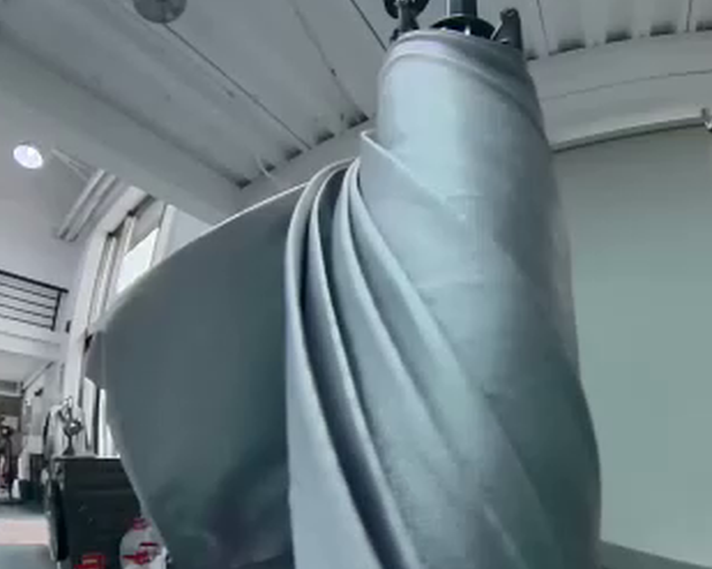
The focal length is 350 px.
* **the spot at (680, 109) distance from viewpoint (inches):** 46.9
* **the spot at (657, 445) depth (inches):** 34.8
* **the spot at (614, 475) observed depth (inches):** 37.1
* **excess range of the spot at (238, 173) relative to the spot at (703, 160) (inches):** 52.0
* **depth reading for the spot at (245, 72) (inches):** 68.9
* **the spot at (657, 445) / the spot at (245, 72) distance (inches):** 99.9
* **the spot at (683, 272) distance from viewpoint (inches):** 40.9
